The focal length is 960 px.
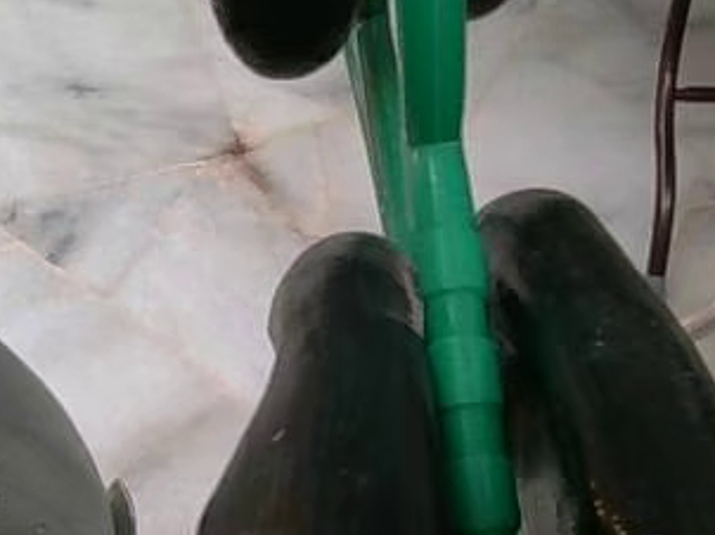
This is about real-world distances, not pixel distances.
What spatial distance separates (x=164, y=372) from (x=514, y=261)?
889mm

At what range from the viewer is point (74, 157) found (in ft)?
3.59

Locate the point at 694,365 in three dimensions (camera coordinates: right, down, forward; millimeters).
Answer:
(26, 8, 73)

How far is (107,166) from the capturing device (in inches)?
42.90

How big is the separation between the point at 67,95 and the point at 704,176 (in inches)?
30.54

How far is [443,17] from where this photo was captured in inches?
3.28

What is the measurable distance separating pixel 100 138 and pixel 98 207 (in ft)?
0.33

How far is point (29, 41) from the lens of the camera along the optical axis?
119.4 centimetres

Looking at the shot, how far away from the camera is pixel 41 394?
0.39 meters

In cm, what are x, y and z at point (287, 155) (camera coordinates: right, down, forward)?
(-8.2, -13.0, 112.5)

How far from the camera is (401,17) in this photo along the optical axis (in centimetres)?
8.6

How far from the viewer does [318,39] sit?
117 mm

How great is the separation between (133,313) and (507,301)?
932 mm

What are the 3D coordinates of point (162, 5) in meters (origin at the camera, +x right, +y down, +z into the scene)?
(-0.252, -0.335, 1.254)

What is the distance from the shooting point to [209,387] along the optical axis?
3.097ft

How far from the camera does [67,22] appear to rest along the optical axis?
121.9cm
